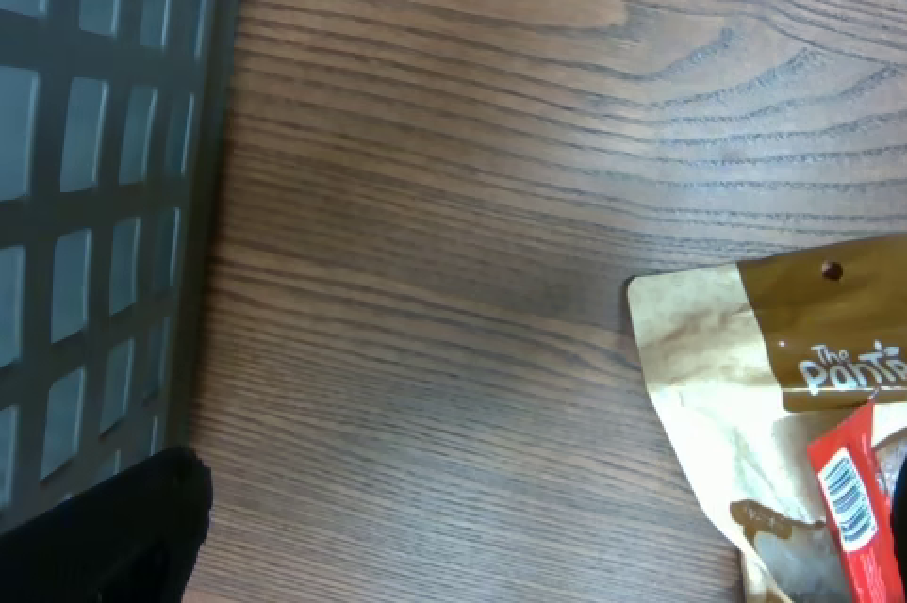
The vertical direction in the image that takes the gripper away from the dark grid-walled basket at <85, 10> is down.
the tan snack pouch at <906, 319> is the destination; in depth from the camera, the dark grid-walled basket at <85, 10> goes farther
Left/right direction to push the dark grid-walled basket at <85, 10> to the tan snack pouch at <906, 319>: right.
